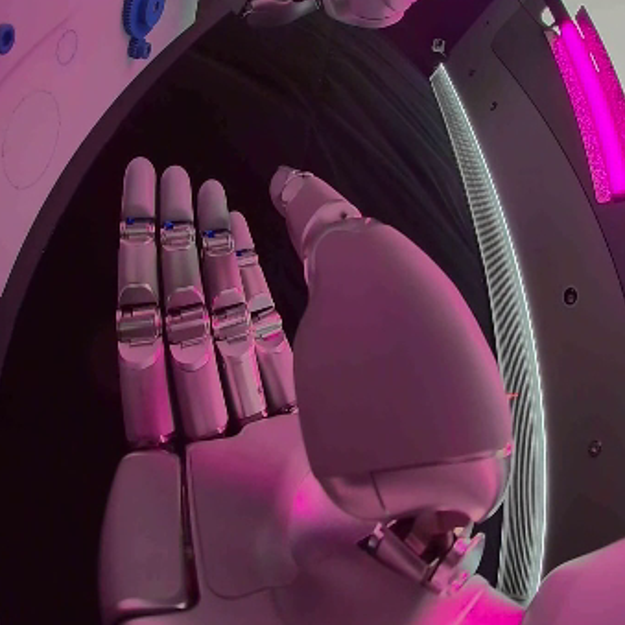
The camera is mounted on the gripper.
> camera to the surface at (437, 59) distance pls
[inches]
83.0 in
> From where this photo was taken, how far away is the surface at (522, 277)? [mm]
1116 mm
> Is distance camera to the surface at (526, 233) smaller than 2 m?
Yes
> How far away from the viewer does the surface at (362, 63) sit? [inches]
48.9 in
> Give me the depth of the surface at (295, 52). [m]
0.867 m
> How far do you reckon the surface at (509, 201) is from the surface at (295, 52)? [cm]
147.9 cm
